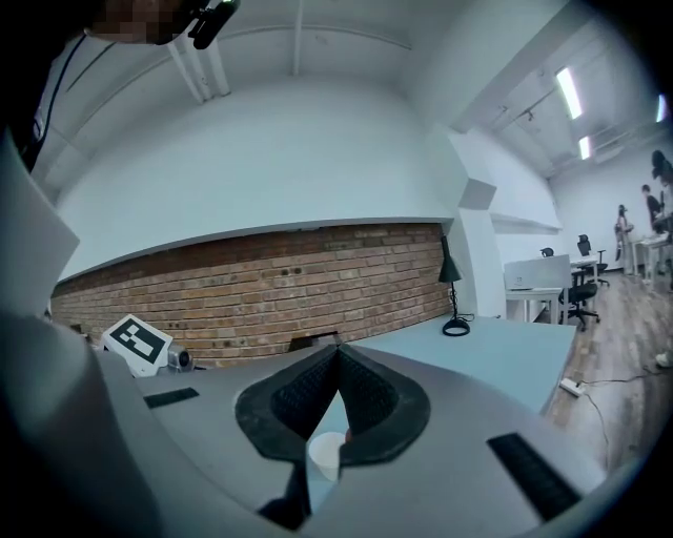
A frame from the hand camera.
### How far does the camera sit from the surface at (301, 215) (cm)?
About 75.3 cm.

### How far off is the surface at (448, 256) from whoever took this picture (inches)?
It's 29.4 in away.

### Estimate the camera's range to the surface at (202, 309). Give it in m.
It's roughly 0.728 m from the lens.

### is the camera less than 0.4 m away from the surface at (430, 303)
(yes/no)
No

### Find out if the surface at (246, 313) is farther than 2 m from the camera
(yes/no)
No

